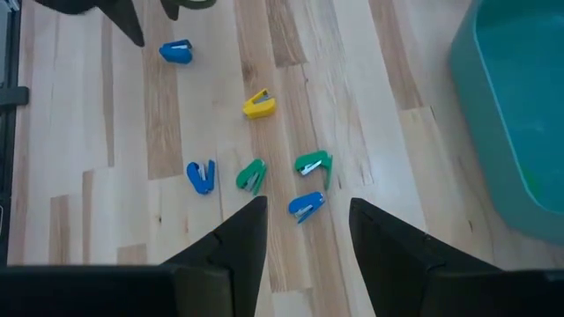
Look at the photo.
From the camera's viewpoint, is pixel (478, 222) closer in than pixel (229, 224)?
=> No.
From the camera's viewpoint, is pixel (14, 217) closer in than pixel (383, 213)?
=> No.
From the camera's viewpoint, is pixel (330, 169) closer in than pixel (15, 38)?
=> Yes.
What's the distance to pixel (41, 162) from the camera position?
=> About 370 mm.
